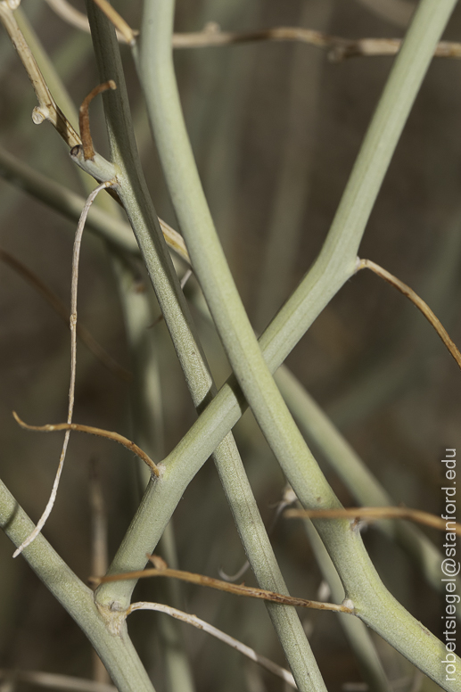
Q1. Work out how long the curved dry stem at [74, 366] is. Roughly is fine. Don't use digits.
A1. Three centimetres.

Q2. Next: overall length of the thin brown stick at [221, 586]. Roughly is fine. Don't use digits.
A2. Two centimetres.

